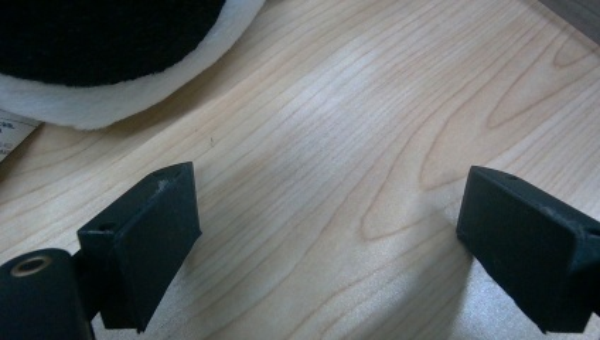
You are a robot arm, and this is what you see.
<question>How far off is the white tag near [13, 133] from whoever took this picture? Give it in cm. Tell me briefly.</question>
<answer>The camera is 10.5 cm from the white tag near [13, 133].</answer>
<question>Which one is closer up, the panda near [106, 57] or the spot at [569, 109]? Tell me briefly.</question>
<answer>That would be the panda near [106, 57].</answer>
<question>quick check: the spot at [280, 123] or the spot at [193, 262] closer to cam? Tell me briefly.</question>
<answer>The spot at [193, 262], it seems.</answer>
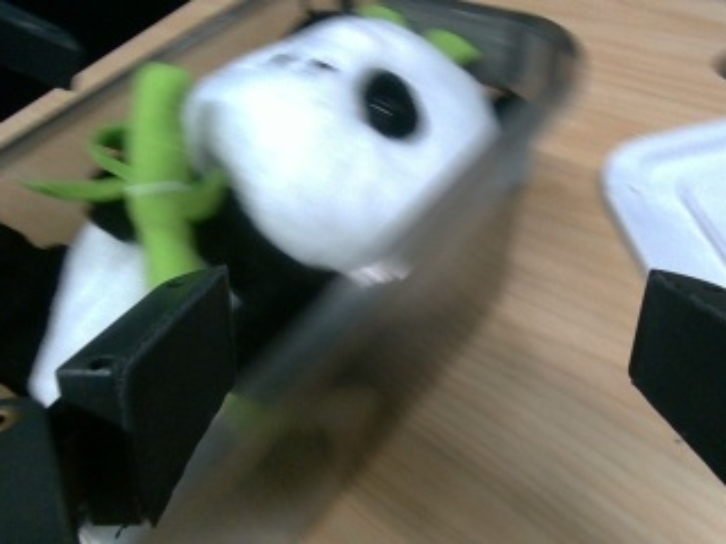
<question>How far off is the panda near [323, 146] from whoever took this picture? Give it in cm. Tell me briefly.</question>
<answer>The camera is 15.6 cm from the panda near [323, 146].</answer>
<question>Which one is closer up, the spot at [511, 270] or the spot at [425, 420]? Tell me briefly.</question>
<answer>That would be the spot at [425, 420].</answer>
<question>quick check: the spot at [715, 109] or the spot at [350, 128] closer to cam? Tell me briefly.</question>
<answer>The spot at [350, 128], it seems.</answer>
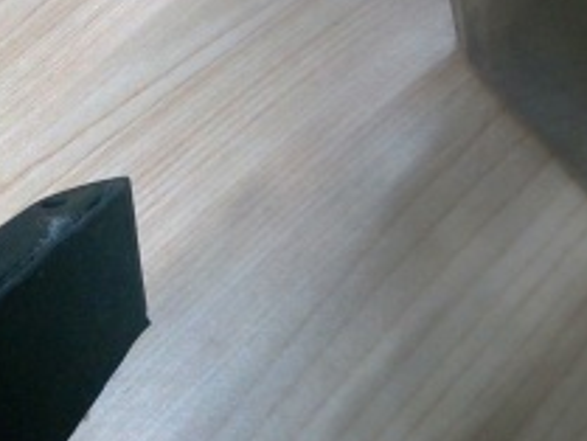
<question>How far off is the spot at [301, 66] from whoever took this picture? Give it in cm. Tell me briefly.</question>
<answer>The camera is 18.3 cm from the spot at [301, 66].</answer>
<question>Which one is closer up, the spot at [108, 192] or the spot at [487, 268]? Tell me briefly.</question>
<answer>That would be the spot at [108, 192].</answer>
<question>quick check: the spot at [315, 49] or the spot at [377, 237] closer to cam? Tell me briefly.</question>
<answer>The spot at [377, 237], it seems.</answer>
